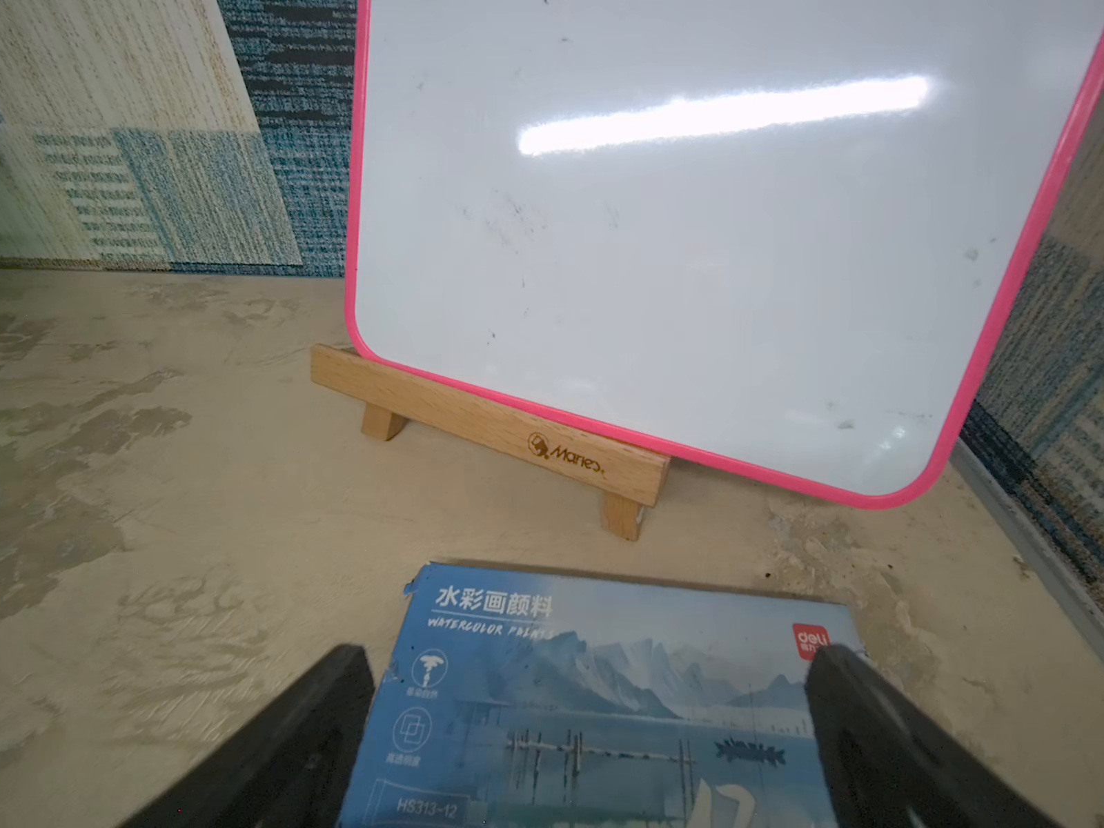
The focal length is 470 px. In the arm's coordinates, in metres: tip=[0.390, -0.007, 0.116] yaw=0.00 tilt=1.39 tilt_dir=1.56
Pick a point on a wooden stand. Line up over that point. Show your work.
Wooden stand: pixel (608, 464)
Where the gripper would land: (582, 813)
Error right in the image ≈ 0.008 m
Error up in the image ≈ 0.101 m
Image right, in the arm's axes = (cos(yaw), sin(yaw)) = (cos(0.00), sin(0.00)) = (1.000, 0.000)
Image up, in the arm's axes = (-sin(yaw), cos(yaw)) = (0.000, 1.000)
Move = error right × image right + error up × image up = 0.008 × (1.000, 0.000) + 0.101 × (0.000, 1.000) = (0.008, 0.101) m
Goal = tip + move = (0.390, -0.007) + (0.008, 0.101) = (0.398, 0.094) m
Length of the move = √(0.008² + 0.101²) = 0.101 m
Lined up before moving (within 0.02 m)? 0.101 ≥ 0.02, so no
